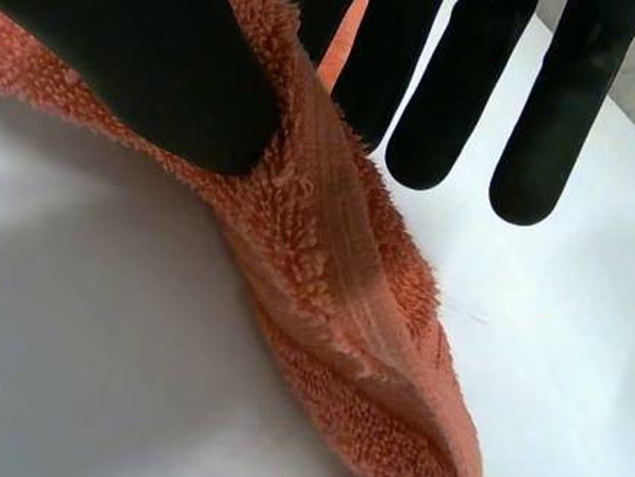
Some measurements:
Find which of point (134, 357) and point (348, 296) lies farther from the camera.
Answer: point (134, 357)
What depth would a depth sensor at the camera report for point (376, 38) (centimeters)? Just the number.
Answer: 13
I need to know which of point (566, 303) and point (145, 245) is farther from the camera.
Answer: point (566, 303)
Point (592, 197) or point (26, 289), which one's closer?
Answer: point (26, 289)
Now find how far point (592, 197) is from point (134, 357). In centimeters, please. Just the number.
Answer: 32
